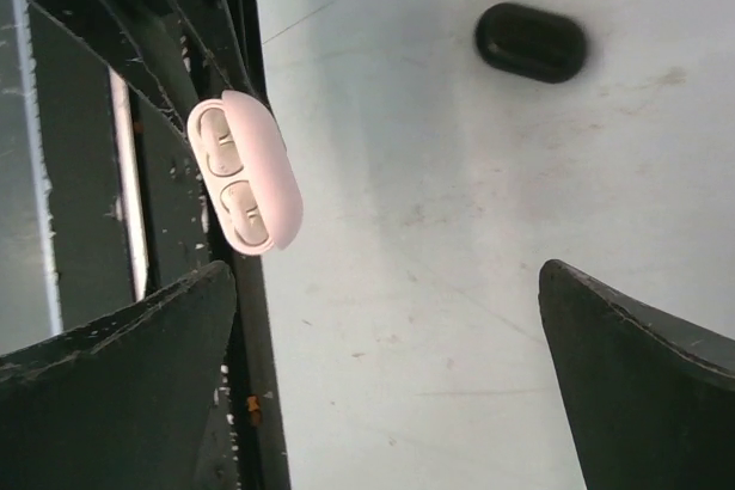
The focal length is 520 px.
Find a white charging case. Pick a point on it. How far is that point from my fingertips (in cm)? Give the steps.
Where the fingertips would meet: at (384, 271), depth ~ 14.9 cm
White charging case: at (236, 140), depth ~ 20.1 cm
Ahead = object depth - fingertip depth = 20.1 - 14.9 = 5.2 cm
Right of the fingertips ~ -5.8 cm
Down from the fingertips ~ -4.5 cm
Straight-line distance = sqrt(ahead**2 + right**2 + down**2) = sqrt(5.2**2 + (-5.8)**2 + (-4.5)**2) = 9.0 cm
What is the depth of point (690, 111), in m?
0.294
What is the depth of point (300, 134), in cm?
33.4
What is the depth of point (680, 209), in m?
0.295
